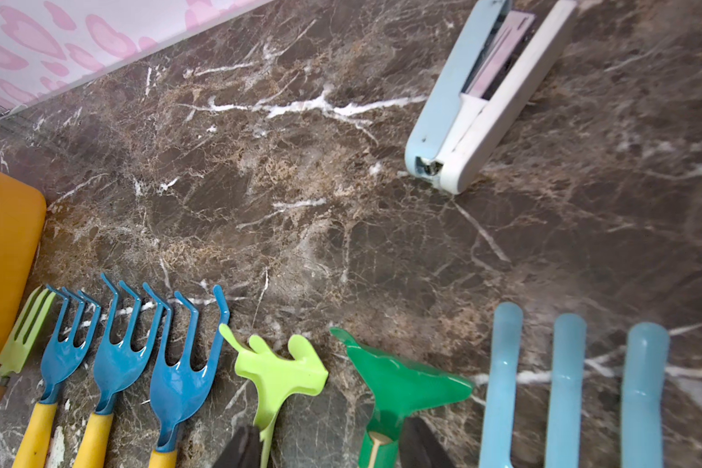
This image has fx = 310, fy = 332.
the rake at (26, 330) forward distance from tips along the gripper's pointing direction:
22 cm
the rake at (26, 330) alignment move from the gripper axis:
left: 34 cm / down: 13 cm
